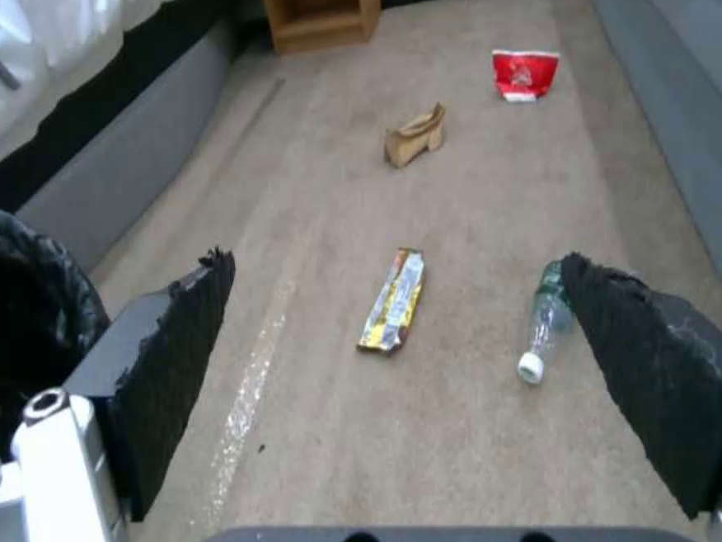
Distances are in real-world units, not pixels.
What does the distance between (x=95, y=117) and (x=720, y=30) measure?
1.218m

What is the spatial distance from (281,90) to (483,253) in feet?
3.182

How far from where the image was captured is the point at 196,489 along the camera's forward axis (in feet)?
1.877

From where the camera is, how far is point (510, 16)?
4.712 feet

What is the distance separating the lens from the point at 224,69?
1557 millimetres

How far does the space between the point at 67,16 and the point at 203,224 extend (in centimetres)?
40.7

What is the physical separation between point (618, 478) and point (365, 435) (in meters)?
0.316

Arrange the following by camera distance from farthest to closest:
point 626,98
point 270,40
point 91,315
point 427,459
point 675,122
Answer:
point 270,40 → point 626,98 → point 675,122 → point 427,459 → point 91,315

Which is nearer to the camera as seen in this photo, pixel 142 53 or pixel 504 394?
pixel 504 394

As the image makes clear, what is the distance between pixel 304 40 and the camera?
1617 mm

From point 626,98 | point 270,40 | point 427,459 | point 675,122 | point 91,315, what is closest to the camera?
point 91,315

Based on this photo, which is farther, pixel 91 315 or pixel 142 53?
pixel 142 53

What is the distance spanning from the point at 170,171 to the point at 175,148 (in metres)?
0.059

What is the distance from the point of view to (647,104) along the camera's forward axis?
86.7 centimetres

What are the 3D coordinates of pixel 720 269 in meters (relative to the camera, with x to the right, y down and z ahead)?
(0.545, -0.002, 0.595)

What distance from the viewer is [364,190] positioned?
94.3 centimetres

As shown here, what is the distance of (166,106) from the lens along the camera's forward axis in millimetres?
1144

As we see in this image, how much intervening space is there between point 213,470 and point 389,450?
0.258 metres

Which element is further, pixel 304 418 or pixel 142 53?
pixel 142 53

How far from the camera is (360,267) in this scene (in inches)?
30.85

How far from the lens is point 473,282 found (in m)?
0.702

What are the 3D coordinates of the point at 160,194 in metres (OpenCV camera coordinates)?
(-0.560, -0.161, 1.126)

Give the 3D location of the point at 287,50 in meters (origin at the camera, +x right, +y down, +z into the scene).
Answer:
(-0.304, -0.684, 1.658)
